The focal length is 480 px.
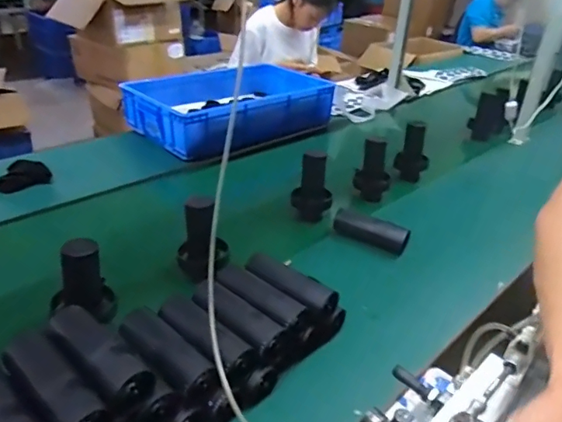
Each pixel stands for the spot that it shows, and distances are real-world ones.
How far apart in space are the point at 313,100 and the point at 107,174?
0.758 m

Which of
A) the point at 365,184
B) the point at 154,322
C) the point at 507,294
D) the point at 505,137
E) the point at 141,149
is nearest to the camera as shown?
the point at 154,322

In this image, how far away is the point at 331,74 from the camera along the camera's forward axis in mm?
2866

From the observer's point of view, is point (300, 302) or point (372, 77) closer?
point (300, 302)

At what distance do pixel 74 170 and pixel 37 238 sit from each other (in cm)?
22.6

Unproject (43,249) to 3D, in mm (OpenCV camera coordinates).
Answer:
(-590, 94, 1184)

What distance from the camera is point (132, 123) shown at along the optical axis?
61.13 inches

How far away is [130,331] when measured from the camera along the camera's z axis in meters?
0.677

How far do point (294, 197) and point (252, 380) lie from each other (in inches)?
21.32

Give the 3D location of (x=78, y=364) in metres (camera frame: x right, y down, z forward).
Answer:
(-0.234, 0.176, 0.554)

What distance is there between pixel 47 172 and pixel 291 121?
803 mm

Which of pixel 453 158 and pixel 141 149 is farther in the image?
pixel 453 158

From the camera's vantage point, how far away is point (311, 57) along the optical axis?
2248mm

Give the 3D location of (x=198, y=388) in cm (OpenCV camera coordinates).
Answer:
(-10.6, 22.7, 61.2)

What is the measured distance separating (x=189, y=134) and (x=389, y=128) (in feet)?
3.245

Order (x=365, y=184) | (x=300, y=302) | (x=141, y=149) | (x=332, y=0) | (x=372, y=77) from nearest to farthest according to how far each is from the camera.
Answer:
(x=300, y=302), (x=365, y=184), (x=141, y=149), (x=332, y=0), (x=372, y=77)

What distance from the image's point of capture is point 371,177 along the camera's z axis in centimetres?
123.6

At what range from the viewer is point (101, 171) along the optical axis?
4.384ft

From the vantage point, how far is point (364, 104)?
6.468 ft

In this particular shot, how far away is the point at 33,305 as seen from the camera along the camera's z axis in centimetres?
86.9

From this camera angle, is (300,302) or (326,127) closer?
(300,302)

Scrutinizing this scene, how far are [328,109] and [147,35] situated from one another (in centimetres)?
127.8

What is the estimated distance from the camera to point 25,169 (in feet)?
3.995
